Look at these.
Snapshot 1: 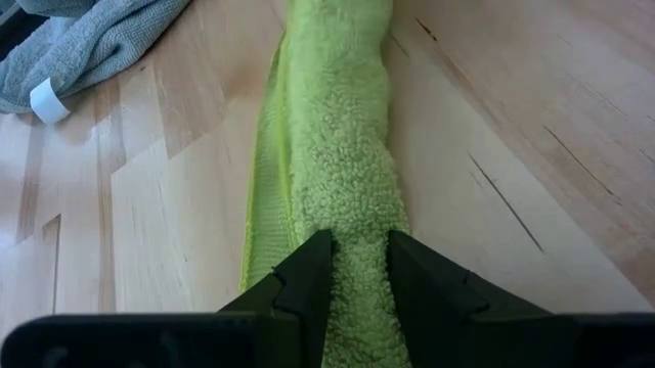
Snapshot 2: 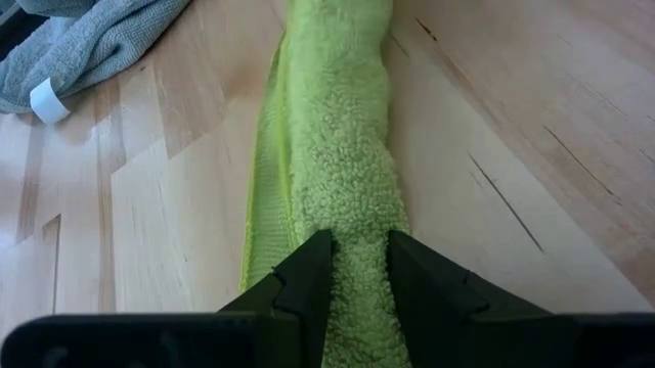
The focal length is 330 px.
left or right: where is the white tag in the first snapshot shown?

left

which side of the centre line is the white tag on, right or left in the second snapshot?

left

